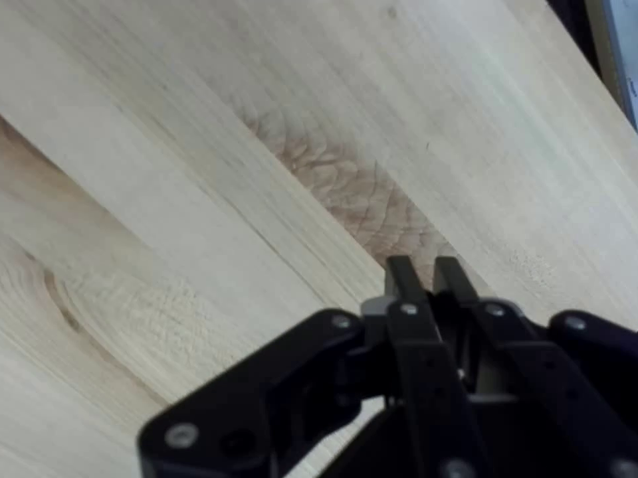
Prompt: The spot at pixel column 337, row 394 vs the spot at pixel column 279, row 166: is the first one farther from the camera? True or false?
Response: False

Prompt: I need the actual distance from the spot at pixel column 335, row 52 to the spot at pixel column 417, row 297, not the on-screen one. Answer in a sentence.
Response: As the crow flies, the spot at pixel column 335, row 52 to the spot at pixel column 417, row 297 is 19.1 cm.

Prompt: What's the as-the-crow-flies distance from the spot at pixel column 279, row 166 to the spot at pixel column 137, row 71? Answer in a sentence.
Response: The distance of the spot at pixel column 279, row 166 from the spot at pixel column 137, row 71 is about 8.8 cm.

Prompt: Which one is more distant from the lens: the spot at pixel column 203, row 447 or the spot at pixel column 295, row 37? Answer in a sentence.
Response: Of the spot at pixel column 203, row 447 and the spot at pixel column 295, row 37, the one sitting further away is the spot at pixel column 295, row 37.

Prompt: Looking at this photo, what's the depth of the spot at pixel column 417, row 297? Answer in a sentence.
Response: The spot at pixel column 417, row 297 sits 13.5 cm from the camera.

